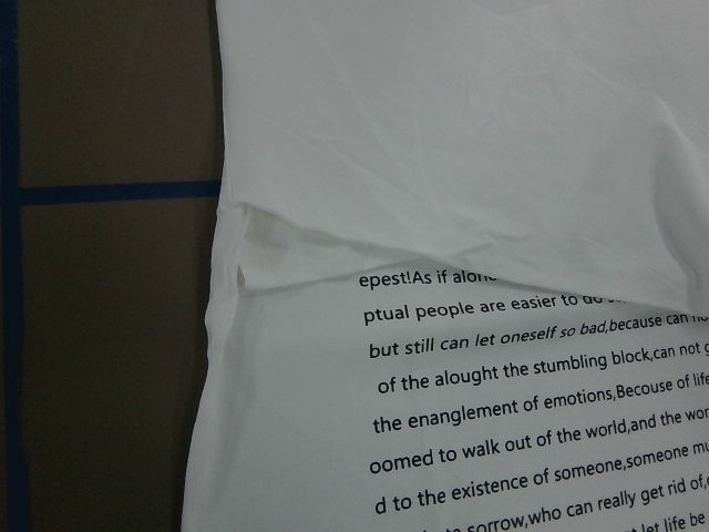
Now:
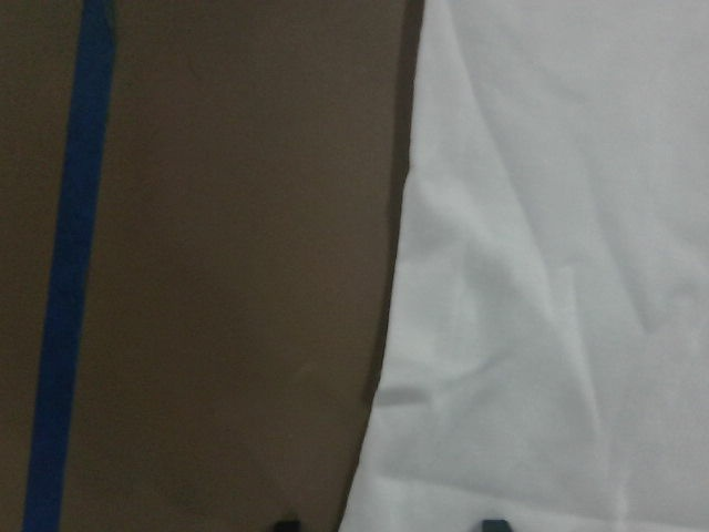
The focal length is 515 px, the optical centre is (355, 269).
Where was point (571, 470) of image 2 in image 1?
out of view
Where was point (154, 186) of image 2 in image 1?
out of view
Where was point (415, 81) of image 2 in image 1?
out of view
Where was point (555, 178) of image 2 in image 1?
out of view
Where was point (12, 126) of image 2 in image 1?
out of view
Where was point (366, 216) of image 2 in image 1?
out of view
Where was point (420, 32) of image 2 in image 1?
out of view
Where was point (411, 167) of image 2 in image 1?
out of view
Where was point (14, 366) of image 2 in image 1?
out of view
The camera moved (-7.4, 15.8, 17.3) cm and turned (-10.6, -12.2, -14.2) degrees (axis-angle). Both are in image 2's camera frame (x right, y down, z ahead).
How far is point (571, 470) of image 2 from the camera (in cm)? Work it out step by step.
In image 1: out of view, so can't triangulate
Depth by eye: about 14.3 cm
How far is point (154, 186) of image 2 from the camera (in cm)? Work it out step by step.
In image 1: out of view, so can't triangulate
Depth by eye: about 13.7 cm
